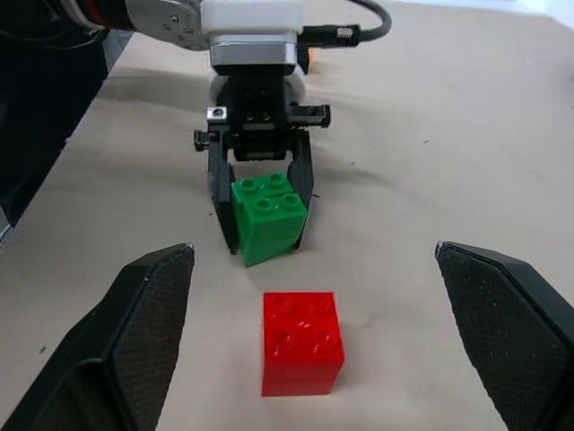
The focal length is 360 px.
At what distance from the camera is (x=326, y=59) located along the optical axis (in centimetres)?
41.0

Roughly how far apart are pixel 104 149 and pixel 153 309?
232 millimetres

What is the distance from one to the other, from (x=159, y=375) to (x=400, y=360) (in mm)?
128

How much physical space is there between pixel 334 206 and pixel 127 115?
0.194m

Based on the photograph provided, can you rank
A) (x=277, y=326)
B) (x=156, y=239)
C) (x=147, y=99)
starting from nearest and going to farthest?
(x=277, y=326)
(x=156, y=239)
(x=147, y=99)

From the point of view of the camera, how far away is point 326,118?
0.218 meters

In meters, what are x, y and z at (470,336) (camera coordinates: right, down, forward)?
(0.045, 0.029, 0.085)

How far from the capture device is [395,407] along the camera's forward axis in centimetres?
15.2

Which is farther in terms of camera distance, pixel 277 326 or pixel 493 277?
pixel 277 326

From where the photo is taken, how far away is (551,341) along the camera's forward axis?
0.060 metres

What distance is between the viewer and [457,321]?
91mm

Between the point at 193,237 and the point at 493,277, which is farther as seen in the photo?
the point at 193,237

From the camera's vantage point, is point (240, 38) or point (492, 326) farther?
point (240, 38)

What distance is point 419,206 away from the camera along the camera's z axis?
0.244 m

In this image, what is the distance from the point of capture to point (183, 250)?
92 millimetres

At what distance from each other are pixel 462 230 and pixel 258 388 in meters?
0.164

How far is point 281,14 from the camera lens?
0.536 ft

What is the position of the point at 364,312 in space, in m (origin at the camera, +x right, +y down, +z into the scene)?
(0.043, 0.050, 0.184)

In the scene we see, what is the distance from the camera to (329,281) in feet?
0.648

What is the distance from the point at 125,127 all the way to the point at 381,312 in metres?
0.240

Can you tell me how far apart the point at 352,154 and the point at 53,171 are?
219 millimetres

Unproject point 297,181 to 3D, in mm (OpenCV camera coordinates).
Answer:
(9, -20, 216)

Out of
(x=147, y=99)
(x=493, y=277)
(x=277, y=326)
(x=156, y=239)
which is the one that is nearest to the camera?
(x=493, y=277)
